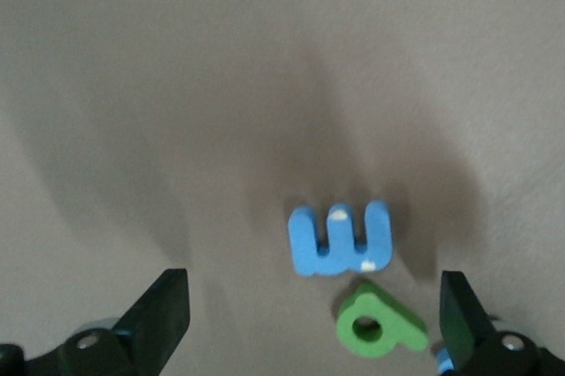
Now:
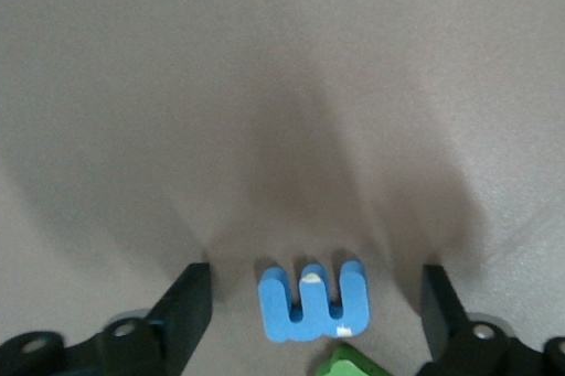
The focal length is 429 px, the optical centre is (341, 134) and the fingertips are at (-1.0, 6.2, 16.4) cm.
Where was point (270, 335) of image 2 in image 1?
[299, 269]
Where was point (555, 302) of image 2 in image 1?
out of view
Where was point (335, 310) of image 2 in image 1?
[360, 246]
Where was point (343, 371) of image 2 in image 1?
[367, 303]
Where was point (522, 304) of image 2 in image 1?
[534, 245]
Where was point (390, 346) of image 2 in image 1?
[410, 283]
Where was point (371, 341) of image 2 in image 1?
[393, 277]
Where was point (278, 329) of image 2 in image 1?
[306, 263]
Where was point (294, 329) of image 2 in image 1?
[321, 263]
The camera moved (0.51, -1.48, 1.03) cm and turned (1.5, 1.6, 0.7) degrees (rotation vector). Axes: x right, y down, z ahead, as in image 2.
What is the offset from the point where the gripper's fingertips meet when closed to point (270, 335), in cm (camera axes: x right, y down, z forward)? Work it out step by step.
Match in image 1: (299, 269)
Lens distortion: small
Corrected for the turn = (299, 269) rotated by (-1.5, -1.6, -0.7) degrees = (288, 282)
Disparity in y = 282 − 335 = -53 px
Pixels from centre = 282 − 134 = 148 px
Depth = (focal length × move down − pixels from centre × move ahead) / disparity = (429 × (-1.48) − 148 × 1.03) / (-53) = (-634.92 − 152.44) / (-53) = -787.36 / (-53) = 14.9 cm
Right of the camera = (x − centre x) × depth / focal length = (270 − 341) × 14.9 / 429 = -2.5 cm
Down from the camera = (y − centre y) × depth / focal length = (335 − 134) × 14.9 / 429 = 7.0 cm
From the fingertips = (right, down, depth) − fingertips = (-2.5, 7.0, 14.9) − (-1.0, 6.2, 16.4) = (-1.5, 0.8, -1.5) cm
Would closing now pinch that exact spot? yes
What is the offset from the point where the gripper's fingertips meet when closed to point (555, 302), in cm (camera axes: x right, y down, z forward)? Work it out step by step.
Match in image 1: out of view, so can't triangulate
Estimated depth ≈ 14.6 cm
Right of the camera = (x − centre x) × depth / focal length = (555 − 341) × 14.6 / 429 = 7.3 cm
Down from the camera = (y − centre y) × depth / focal length = (302 − 134) × 14.6 / 429 = 5.7 cm
From the fingertips = (right, down, depth) − fingertips = (7.3, 5.7, 14.6) − (-1.0, 6.2, 16.4) = (8.3, -0.5, -1.8) cm
Would closing now pinch that exact spot? no
